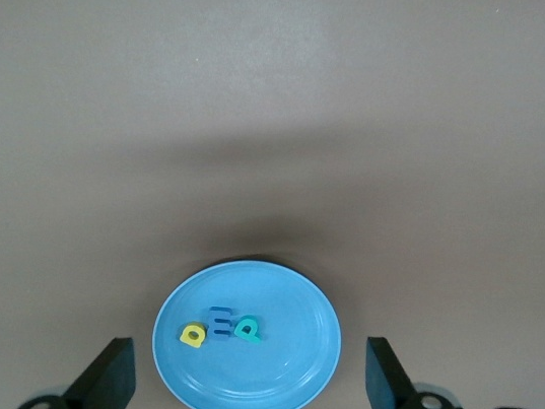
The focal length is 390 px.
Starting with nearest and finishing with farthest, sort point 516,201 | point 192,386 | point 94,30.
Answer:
point 94,30, point 516,201, point 192,386

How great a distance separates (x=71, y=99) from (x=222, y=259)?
0.697 feet

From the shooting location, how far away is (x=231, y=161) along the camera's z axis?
38.9cm

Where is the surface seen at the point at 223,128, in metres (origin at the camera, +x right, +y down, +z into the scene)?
(-0.047, -0.074, 0.380)

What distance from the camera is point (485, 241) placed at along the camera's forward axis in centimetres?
42.2

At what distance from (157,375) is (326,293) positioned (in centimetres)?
21.3

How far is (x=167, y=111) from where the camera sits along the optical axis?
1.224 ft

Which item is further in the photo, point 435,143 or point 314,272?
point 314,272

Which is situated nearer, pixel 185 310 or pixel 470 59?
pixel 470 59

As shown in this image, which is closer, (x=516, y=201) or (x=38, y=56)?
(x=38, y=56)

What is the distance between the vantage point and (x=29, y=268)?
1.340 ft

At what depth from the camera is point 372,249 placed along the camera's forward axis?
41.9cm

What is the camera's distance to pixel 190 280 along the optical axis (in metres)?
0.393

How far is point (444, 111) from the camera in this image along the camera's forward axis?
0.384 m

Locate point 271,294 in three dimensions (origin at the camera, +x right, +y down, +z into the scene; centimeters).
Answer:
(-0.1, 9.6, 42.3)

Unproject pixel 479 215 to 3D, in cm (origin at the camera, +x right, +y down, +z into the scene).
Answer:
(22.0, 1.2, 41.4)

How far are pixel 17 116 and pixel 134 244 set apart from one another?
16.3 centimetres

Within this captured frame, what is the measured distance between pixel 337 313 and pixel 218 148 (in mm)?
221

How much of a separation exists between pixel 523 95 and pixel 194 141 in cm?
32.8

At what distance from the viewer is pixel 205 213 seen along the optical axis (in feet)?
1.316

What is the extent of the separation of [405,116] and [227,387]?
352mm

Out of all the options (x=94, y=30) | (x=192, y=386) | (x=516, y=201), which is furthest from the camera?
(x=192, y=386)

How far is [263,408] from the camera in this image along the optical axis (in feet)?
1.460
